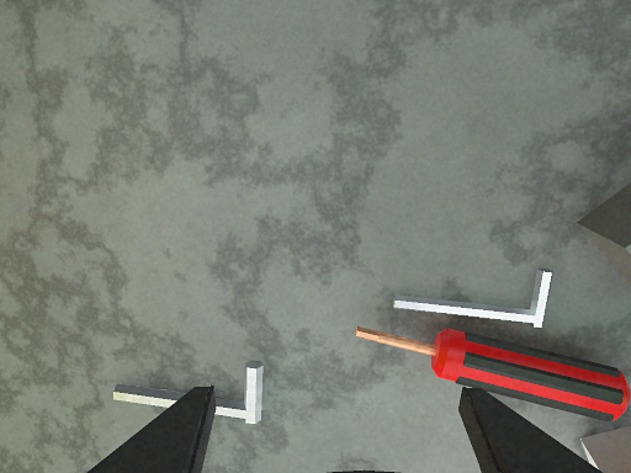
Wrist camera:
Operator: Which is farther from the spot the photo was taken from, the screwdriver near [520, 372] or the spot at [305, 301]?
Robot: The spot at [305, 301].
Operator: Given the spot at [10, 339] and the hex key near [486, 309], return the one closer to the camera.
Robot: The hex key near [486, 309].
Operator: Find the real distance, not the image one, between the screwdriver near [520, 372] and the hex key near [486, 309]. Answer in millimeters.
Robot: 29 millimeters.
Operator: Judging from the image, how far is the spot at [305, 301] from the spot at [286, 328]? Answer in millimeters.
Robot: 17 millimeters.
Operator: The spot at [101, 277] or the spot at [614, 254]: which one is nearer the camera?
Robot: The spot at [614, 254].
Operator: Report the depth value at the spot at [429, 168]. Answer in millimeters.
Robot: 204 millimeters.
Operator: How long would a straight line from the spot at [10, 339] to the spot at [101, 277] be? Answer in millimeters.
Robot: 69 millimeters.
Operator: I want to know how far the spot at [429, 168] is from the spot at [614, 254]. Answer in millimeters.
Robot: 77 millimeters.
